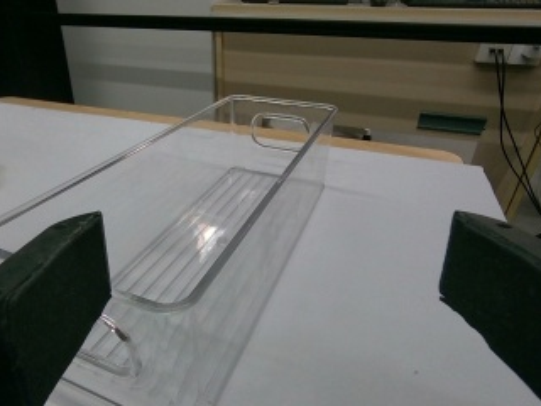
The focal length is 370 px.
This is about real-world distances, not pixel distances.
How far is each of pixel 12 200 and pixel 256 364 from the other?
0.257 m

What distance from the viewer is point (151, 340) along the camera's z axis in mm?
119

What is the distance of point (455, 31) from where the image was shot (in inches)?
37.67

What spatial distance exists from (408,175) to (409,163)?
32 millimetres

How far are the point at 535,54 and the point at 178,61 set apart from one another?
1252 mm

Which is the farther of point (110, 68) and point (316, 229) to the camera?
point (110, 68)

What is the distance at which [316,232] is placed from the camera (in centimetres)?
27.9

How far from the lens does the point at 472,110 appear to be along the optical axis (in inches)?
52.13

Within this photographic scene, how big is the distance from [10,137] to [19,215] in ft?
1.172

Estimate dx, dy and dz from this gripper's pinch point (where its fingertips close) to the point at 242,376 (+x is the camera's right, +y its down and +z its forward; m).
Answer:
(-0.013, 0.073, 0.057)

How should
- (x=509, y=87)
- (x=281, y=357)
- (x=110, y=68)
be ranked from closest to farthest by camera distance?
(x=281, y=357) → (x=509, y=87) → (x=110, y=68)

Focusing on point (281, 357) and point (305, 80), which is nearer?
point (281, 357)

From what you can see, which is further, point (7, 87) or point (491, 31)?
point (7, 87)

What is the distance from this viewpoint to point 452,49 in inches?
49.19

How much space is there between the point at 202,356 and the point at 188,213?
0.562ft

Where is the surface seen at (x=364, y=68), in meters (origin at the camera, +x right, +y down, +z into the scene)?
(0.337, -0.486, 1.354)

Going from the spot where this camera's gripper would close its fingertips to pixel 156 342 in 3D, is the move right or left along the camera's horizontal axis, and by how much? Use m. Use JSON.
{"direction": "left", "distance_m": 0.038}

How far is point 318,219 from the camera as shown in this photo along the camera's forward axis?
0.297 m

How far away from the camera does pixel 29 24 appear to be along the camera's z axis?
132.3 centimetres

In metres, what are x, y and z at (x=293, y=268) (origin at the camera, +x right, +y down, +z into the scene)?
(0.015, 0.043, 0.242)

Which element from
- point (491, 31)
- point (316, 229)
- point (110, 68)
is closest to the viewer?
point (316, 229)

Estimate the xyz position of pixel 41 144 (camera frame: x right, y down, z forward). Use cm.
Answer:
(-27.0, -6.9, 41.1)

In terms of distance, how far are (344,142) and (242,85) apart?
3.704 feet

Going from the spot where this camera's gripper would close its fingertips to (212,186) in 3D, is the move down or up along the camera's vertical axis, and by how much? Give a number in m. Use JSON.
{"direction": "up", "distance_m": 0.023}

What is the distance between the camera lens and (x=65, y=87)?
4.736 ft

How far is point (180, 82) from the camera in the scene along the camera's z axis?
5.116 feet

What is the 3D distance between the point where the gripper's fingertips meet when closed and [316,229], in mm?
175
